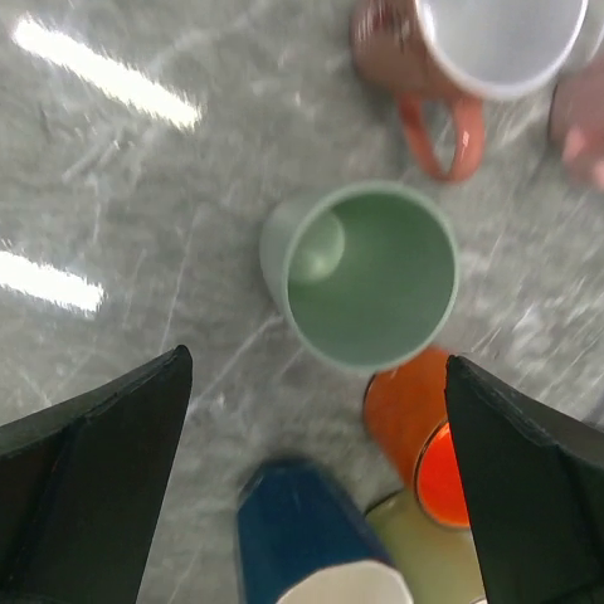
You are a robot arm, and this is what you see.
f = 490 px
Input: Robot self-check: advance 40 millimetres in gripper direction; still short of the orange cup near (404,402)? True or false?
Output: true
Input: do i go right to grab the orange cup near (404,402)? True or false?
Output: true
